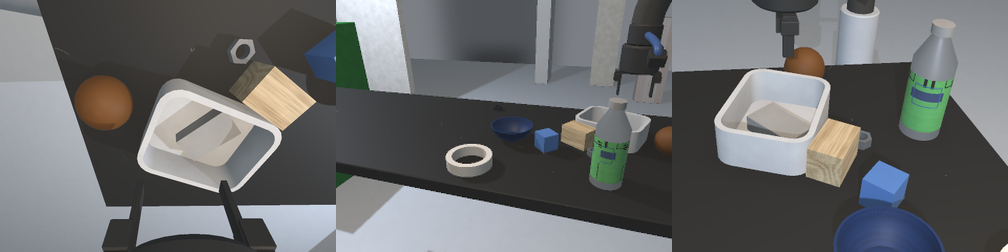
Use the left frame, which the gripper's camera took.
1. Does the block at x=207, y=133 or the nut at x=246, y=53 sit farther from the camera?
the block
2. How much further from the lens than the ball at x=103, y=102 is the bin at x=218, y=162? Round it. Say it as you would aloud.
twelve centimetres
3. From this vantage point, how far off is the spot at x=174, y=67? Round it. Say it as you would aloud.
twenty-one centimetres
